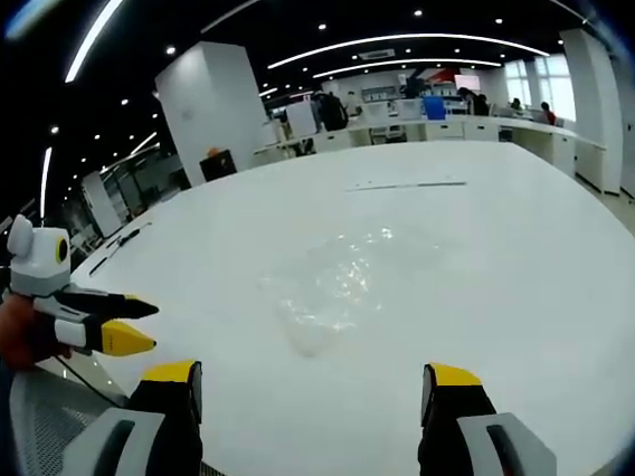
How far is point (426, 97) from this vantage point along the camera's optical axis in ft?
5.63

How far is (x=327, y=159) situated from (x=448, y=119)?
1540 mm

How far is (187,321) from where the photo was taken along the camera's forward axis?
10.96 inches

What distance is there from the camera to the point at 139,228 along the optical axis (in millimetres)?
882

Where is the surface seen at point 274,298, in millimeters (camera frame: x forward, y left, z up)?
(289, 54, -77)

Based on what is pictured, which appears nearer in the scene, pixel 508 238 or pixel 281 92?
pixel 508 238

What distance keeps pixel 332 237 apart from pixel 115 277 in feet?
1.96

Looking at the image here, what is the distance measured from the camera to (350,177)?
69.0 centimetres

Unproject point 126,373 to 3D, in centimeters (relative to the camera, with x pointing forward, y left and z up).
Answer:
(19.7, 25.3, -17.8)

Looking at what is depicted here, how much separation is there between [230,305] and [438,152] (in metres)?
0.86

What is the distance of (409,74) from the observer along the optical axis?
380.9 cm

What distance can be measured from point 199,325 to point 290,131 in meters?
2.10

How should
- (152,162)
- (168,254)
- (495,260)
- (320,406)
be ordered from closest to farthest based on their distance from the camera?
(320,406), (495,260), (168,254), (152,162)

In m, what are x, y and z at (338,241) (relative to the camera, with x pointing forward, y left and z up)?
(0.375, -0.033, -0.006)

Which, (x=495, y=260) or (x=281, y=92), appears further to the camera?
(x=281, y=92)

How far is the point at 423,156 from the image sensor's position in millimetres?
749

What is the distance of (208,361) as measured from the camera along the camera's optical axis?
0.21 meters

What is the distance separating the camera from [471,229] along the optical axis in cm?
31.7

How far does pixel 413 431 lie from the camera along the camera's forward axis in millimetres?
117

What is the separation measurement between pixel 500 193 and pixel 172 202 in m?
1.44

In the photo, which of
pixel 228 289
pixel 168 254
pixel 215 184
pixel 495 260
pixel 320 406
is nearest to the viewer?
pixel 320 406

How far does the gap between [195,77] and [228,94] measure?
0.37 meters

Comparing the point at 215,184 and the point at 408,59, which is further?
the point at 408,59
